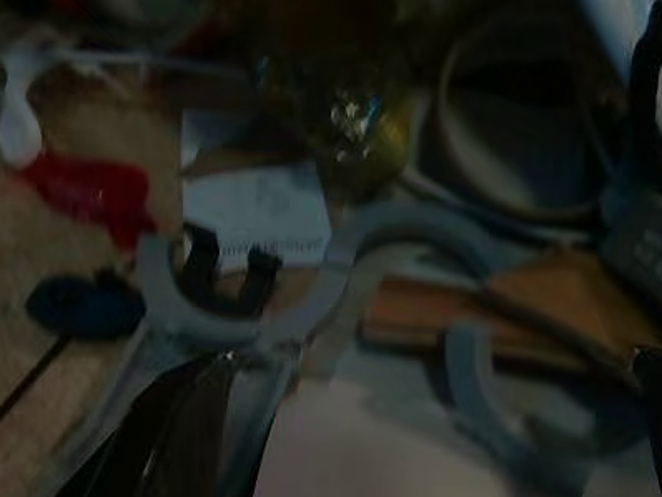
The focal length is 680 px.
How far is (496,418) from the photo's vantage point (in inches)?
6.14

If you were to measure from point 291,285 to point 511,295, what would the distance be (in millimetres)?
67

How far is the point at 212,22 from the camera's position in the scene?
0.31 m

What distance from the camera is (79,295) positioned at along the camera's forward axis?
0.690ft

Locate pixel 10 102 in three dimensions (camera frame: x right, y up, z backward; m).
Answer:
(-0.112, 0.051, -0.248)

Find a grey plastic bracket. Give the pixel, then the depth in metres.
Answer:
(350,256), 0.210 metres

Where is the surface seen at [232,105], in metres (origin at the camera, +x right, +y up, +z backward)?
(-0.040, 0.058, -0.280)

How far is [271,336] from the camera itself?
0.19m

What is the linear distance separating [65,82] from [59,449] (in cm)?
17.6

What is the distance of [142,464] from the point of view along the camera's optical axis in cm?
7.8

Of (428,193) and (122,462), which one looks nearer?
(122,462)

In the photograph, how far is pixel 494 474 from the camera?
14.6cm

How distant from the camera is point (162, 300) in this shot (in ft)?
0.66

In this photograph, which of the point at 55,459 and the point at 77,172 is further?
the point at 77,172

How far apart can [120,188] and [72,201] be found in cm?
1.6

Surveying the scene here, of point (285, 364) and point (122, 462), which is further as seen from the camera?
point (285, 364)

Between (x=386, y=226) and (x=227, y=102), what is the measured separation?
103 mm

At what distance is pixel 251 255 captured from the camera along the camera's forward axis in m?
0.22
